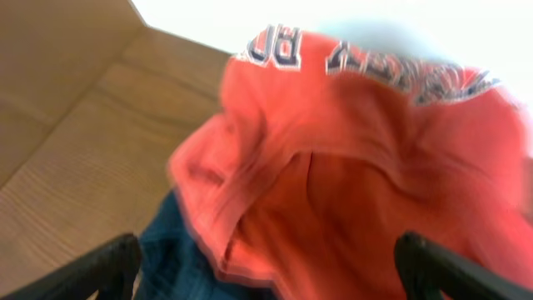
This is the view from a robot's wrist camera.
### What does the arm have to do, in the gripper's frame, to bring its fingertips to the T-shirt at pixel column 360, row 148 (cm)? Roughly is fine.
6cm to the right, 0cm up, 8cm forward

